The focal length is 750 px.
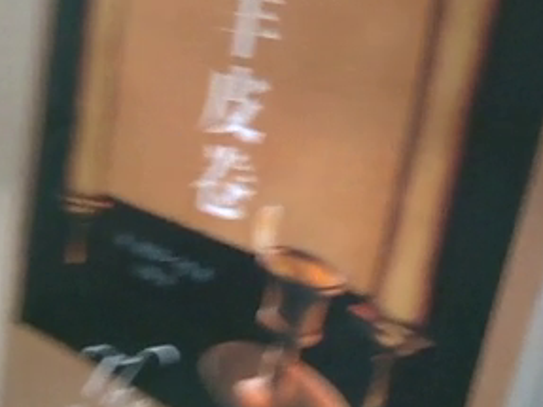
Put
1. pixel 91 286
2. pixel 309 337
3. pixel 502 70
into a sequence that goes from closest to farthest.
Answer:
1. pixel 502 70
2. pixel 309 337
3. pixel 91 286

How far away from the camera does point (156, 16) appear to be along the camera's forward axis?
0.171 meters

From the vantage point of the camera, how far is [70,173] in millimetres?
193

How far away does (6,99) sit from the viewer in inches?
9.03

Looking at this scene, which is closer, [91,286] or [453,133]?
[453,133]

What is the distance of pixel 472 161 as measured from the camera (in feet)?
0.406

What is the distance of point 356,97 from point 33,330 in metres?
0.118

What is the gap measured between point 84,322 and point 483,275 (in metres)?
0.109

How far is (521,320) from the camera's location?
119mm

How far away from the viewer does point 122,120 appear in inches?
7.09

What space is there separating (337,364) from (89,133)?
0.287 ft

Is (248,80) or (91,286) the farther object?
(91,286)

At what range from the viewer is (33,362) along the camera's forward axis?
0.206m

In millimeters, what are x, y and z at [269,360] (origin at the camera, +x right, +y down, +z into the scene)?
(0, 32, 152)

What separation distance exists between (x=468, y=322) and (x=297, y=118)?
0.052m

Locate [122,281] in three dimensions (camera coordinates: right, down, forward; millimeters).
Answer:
(-35, 19, 182)

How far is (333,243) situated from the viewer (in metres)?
0.142

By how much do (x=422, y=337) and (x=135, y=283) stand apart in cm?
7.6

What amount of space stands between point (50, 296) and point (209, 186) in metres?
0.065

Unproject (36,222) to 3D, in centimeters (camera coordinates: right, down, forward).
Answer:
(-6.2, 0.5, 20.3)

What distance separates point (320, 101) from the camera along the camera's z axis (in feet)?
0.470

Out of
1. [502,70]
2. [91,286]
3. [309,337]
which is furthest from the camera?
[91,286]

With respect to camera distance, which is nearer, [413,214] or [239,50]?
[413,214]
